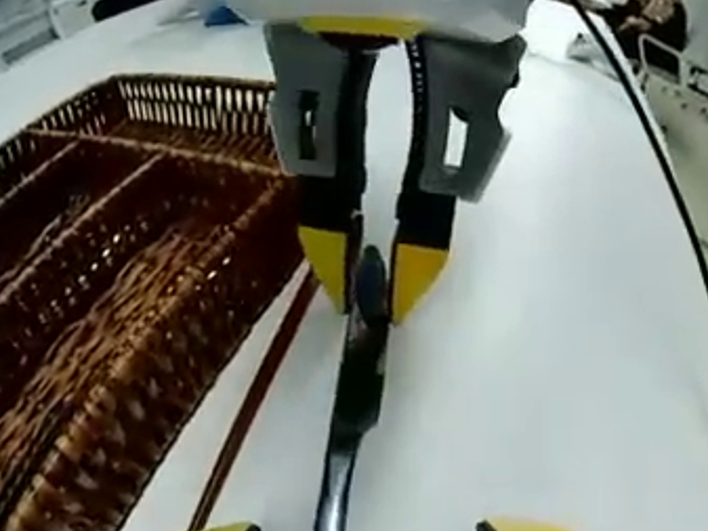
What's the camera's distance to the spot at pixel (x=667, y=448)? ~15.5 cm
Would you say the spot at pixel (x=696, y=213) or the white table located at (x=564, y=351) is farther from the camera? the spot at pixel (x=696, y=213)
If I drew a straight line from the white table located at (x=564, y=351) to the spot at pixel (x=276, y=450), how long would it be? ~13.9 cm
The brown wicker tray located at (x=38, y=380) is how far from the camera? ~16.1 cm
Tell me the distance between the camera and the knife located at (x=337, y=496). ~14.2 cm
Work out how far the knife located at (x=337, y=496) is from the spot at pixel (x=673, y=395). ~17.4 cm
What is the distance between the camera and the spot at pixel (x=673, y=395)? ~17.6 cm
